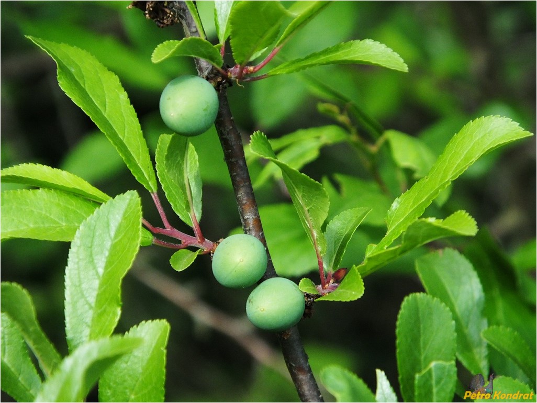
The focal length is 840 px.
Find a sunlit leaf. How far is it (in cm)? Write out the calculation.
Location: (102, 105)
Edge pixels: (32, 36), (156, 189)
Apparent span = √((156 − 32)² + (189 − 36)²) = 197 px
True span ≈ 4.1 cm
Depth = focal length × true span / apparent span = 840 × 4.1 / 197 = 17.5 cm
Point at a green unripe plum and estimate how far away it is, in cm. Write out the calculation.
Location: (189, 105)
Edge pixels: (187, 75), (190, 135)
Apparent span = √((190 − 187)² + (135 − 75)²) = 60 px
True span ≈ 1.2 cm
Depth = focal length × true span / apparent span = 840 × 1.2 / 60 = 16.8 cm
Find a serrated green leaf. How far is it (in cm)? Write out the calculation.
Location: (100, 268)
Edge pixels: (73, 349), (123, 194)
Apparent span = √((123 − 73)² + (349 − 194)²) = 163 px
True span ≈ 3.1 cm
Depth = focal length × true span / apparent span = 840 × 3.1 / 163 = 16.0 cm
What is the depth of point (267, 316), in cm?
16.0
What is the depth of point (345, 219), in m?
0.171
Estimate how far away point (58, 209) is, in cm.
16.9
